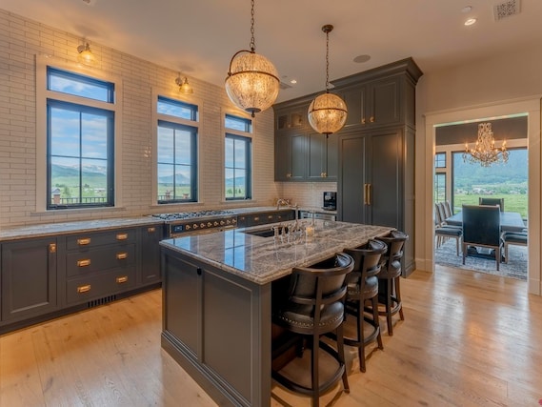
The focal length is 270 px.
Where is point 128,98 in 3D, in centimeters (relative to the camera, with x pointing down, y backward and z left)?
(-147, -383, 201)

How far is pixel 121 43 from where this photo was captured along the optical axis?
11.6ft

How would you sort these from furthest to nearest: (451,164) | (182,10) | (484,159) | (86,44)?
(451,164), (484,159), (86,44), (182,10)

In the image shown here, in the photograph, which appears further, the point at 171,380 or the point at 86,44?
the point at 86,44

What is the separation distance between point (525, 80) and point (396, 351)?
3.85 metres

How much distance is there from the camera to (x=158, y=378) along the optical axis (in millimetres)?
1996

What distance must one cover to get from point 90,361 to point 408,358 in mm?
2562

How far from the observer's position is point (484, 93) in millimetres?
3815

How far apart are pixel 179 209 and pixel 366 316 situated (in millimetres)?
3188

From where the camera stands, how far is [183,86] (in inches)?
169

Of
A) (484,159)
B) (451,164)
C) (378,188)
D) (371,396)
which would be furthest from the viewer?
(451,164)

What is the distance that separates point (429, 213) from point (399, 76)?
2141mm

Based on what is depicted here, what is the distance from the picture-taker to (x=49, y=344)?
2428 mm

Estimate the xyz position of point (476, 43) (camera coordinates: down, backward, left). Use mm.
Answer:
(-2016, -3401, -2593)

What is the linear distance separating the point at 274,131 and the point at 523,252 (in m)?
5.78

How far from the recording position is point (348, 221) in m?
4.59

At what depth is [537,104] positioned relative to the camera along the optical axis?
341cm

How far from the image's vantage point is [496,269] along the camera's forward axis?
14.4ft

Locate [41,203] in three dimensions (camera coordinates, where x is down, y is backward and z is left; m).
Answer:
(0.00, -3.15, 2.64)

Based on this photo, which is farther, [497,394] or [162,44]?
[162,44]

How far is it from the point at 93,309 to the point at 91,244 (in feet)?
2.47

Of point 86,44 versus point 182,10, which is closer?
point 182,10

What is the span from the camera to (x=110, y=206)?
3.75 metres
